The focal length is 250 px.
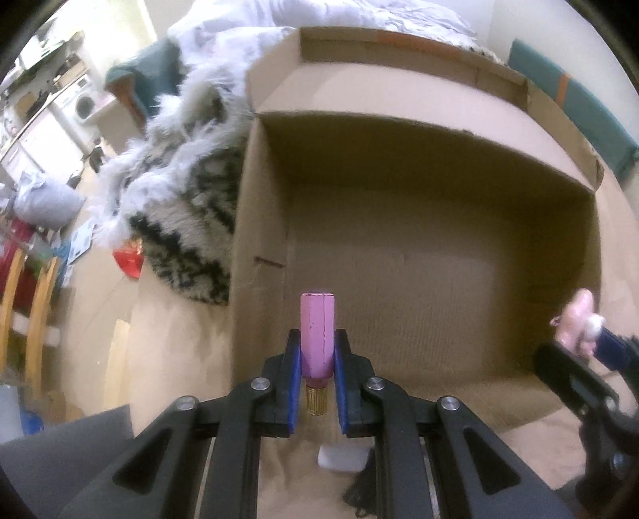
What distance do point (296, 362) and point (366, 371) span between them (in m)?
0.03

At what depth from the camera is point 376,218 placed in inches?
9.33

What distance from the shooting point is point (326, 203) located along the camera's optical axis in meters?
0.24

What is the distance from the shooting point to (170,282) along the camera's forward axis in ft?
0.86

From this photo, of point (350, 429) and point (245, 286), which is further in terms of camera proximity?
point (245, 286)

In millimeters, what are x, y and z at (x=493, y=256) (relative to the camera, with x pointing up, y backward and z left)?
(16, -222, -196)

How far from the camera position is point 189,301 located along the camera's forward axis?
0.859ft

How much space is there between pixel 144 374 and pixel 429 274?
34.6 cm

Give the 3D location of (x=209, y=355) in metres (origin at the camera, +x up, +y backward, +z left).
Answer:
(-0.091, -0.235, 0.114)

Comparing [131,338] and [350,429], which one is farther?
[131,338]

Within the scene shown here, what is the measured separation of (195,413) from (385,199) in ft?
0.78

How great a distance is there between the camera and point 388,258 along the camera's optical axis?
0.23 m

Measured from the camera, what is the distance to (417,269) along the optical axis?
231 mm

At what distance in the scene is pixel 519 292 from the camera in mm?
207

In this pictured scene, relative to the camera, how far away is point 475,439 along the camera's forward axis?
49 mm

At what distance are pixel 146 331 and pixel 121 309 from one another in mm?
784

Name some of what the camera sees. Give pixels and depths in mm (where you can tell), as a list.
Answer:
- shaggy white-and-black blanket (180, 191): 211 mm
- pink bottle (317, 333): 112 mm
- open cardboard box (399, 167)

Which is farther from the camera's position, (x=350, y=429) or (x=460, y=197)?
(x=460, y=197)
